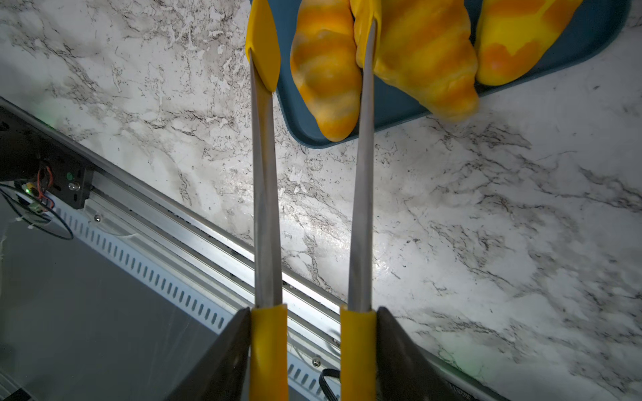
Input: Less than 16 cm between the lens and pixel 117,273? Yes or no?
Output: No
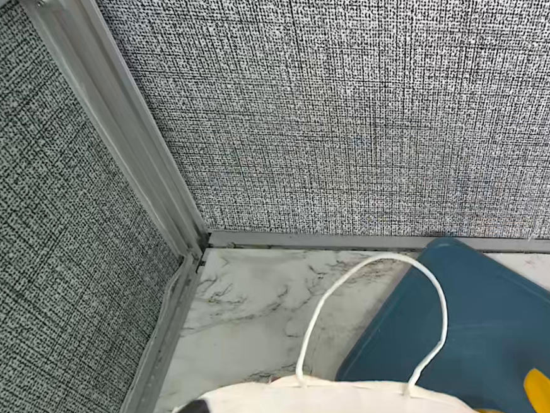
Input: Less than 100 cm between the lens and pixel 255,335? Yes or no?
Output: Yes
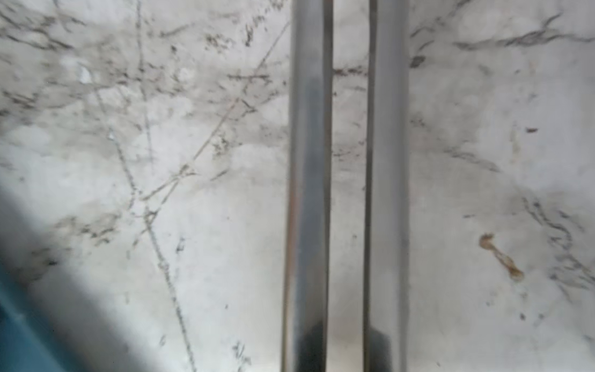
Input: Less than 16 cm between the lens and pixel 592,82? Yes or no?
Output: Yes
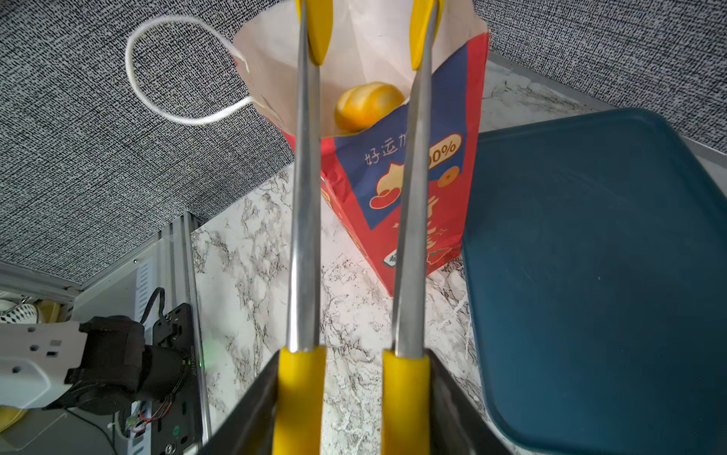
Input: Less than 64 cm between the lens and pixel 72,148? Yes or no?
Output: Yes
